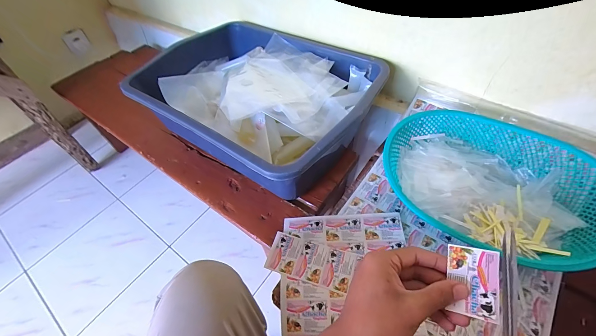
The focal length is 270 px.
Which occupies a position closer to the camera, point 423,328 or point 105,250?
point 423,328

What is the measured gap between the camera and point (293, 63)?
24.60 inches

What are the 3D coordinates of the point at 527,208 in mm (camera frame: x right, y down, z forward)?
(359, 64, 418)

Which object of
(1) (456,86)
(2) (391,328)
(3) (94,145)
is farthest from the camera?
(3) (94,145)

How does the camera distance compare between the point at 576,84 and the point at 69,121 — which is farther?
the point at 69,121

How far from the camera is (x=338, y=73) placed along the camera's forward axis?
59.3cm

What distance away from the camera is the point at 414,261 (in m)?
0.282

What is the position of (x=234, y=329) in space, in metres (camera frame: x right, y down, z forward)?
(-0.072, 0.182, 0.302)

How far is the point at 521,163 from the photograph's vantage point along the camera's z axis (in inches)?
18.00

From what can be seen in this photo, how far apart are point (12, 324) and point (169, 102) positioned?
0.762 m

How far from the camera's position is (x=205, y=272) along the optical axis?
0.336 meters

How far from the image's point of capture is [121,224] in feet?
2.819

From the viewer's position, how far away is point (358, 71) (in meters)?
0.580

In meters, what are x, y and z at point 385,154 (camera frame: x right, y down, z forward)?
(0.144, -0.022, 0.443)

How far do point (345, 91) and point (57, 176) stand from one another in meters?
1.106

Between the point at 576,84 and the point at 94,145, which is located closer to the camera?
the point at 576,84

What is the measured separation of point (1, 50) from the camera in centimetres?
80.7

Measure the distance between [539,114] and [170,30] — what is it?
1094 mm

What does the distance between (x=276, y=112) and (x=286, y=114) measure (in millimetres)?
29

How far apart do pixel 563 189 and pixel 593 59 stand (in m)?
0.193

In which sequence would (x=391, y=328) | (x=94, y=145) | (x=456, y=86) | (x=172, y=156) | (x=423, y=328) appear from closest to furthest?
(x=391, y=328), (x=423, y=328), (x=456, y=86), (x=172, y=156), (x=94, y=145)

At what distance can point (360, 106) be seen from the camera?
1.507 feet

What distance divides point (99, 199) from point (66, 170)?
221 mm
